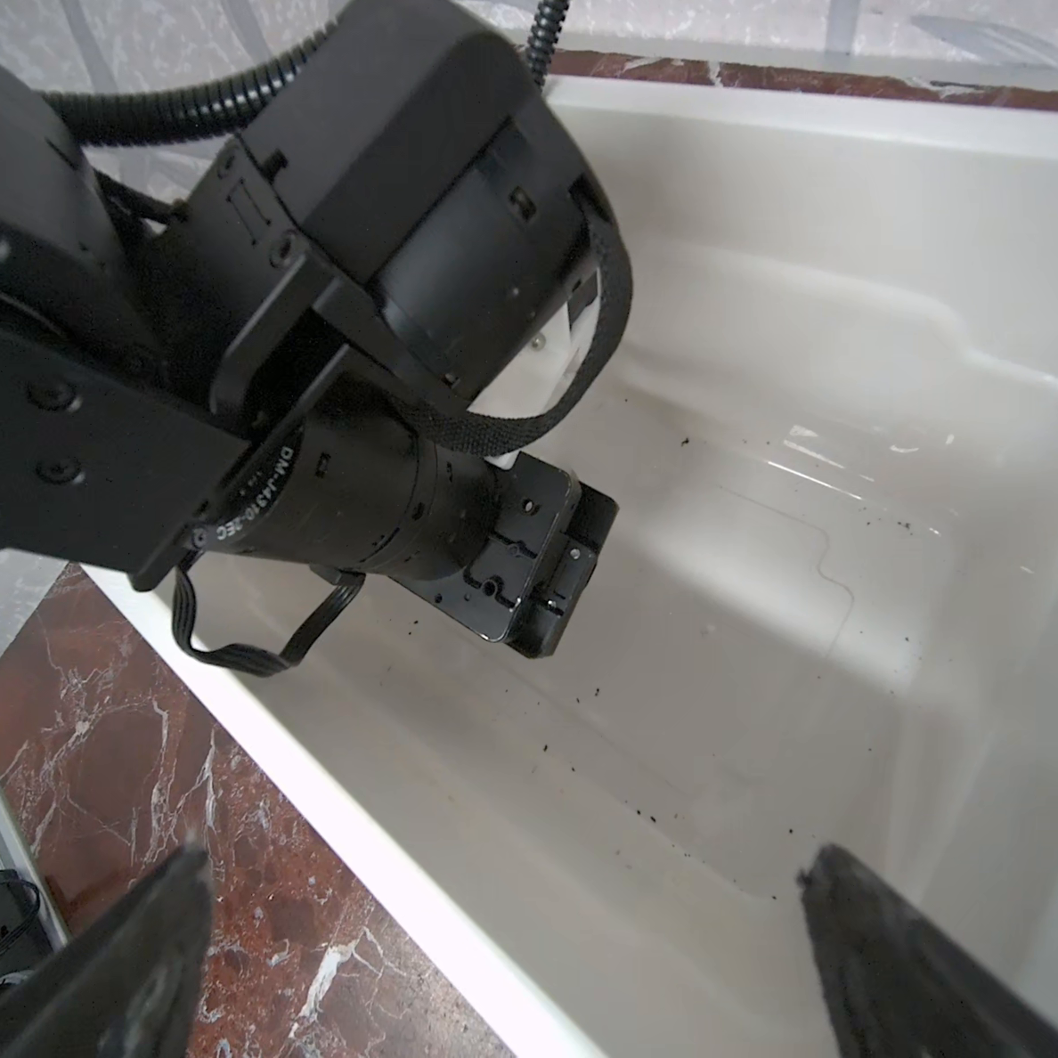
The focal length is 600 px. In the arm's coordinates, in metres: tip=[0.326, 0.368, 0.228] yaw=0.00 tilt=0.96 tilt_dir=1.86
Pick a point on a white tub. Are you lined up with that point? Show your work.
White tub: at (964, 421)
Going straight down, the gripper lands at: (675, 841)
Gap right in the image ≈ 0.132 m
Gap up in the image ≈ 0.133 m
Image right, in the arm's axes = (cos(yaw), sin(yaw)) = (cos(0.00), sin(0.00)) = (1.000, 0.000)
Image up, in the arm's axes = (-sin(yaw), cos(yaw)) = (0.000, 1.000)
Move = gap right × image right + gap up × image up = 0.132 × (1.000, 0.000) + 0.133 × (0.000, 1.000) = (0.132, 0.133) m
Goal = tip + move = (0.326, 0.368) + (0.132, 0.133) = (0.458, 0.501) m
Length of the move = √(0.132² + 0.133²) = 0.187 m
Lined up (within 0.02 m)? 0.187 ≥ 0.02, so no
